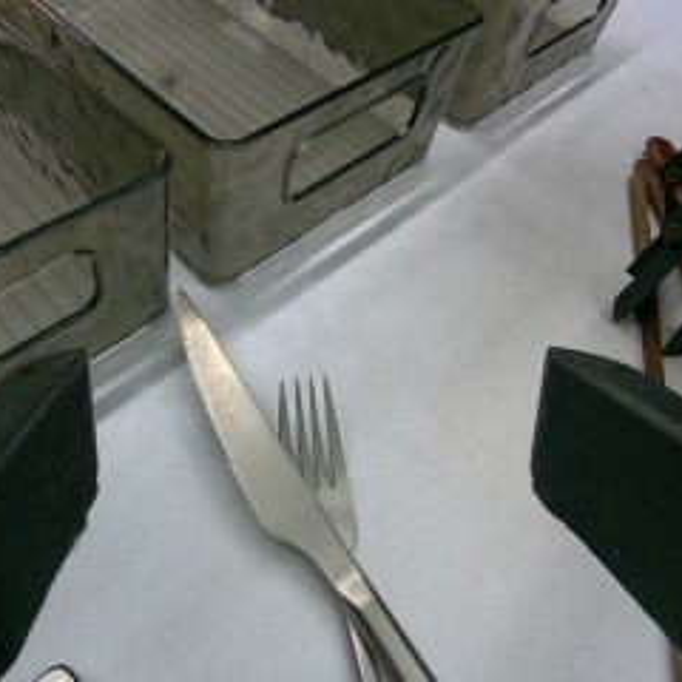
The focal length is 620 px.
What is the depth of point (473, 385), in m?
0.251
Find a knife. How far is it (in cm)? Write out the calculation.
Position in the image: (294, 521)
Edge pixels: (256, 516), (306, 484)
Span in the image = √((306 − 256)² + (516 − 484)²) = 59 px
Real span ≈ 2.0 cm
Depth = focal length × real span ÷ span in the image = 620 × 2.0 ÷ 59 = 21.0 cm
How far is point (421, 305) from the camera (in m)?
0.271
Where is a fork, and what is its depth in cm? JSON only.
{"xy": [314, 450], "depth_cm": 22.7}
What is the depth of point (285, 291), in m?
0.269
